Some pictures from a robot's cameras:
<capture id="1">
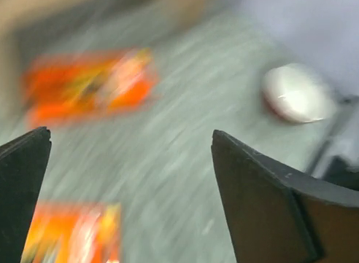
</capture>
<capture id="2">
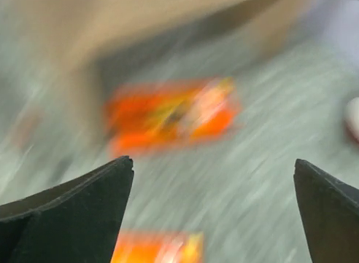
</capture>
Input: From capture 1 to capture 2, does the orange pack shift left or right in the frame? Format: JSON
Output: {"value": "right"}
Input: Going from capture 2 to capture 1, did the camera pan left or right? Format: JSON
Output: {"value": "right"}
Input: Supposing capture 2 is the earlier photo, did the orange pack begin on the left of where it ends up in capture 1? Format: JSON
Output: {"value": "no"}
